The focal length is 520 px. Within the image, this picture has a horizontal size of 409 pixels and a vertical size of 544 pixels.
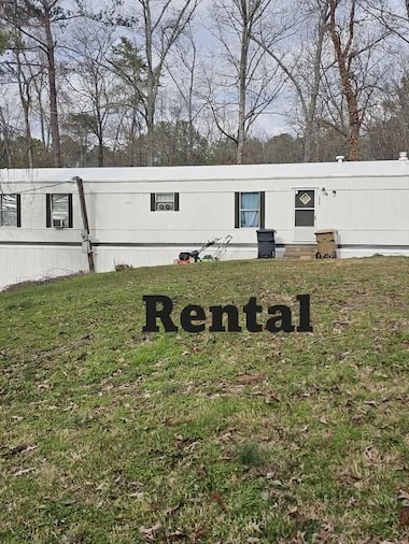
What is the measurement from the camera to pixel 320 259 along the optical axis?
1321cm

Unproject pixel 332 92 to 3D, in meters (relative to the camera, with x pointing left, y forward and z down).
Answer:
(-5.76, 22.96, -8.08)

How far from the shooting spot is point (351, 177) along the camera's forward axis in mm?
13401

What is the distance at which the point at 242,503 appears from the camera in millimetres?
3142

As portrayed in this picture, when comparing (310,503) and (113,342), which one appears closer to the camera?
(310,503)

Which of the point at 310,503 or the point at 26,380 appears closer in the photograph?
the point at 310,503

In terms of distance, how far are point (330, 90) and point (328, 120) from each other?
4.56 ft

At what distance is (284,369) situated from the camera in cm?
528

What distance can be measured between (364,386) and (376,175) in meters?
9.76

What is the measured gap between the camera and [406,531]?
108 inches

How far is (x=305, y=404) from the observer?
4377 mm

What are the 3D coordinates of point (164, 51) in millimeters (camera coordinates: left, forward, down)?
(1824, 23532, -10086)

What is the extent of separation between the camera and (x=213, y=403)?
4.56 m

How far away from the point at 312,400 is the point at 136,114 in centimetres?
2542

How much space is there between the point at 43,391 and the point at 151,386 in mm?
1087

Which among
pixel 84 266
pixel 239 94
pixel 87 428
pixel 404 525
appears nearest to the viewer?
pixel 404 525

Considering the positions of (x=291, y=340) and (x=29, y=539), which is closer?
(x=29, y=539)

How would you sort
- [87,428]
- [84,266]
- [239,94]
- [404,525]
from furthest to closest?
[239,94] → [84,266] → [87,428] → [404,525]

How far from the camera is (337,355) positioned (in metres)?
5.51

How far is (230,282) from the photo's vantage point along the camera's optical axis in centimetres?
990

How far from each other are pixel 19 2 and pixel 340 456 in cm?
2082

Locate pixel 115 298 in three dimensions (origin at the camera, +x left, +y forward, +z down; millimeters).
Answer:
(1530, 9269, 445)

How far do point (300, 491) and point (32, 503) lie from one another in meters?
1.64
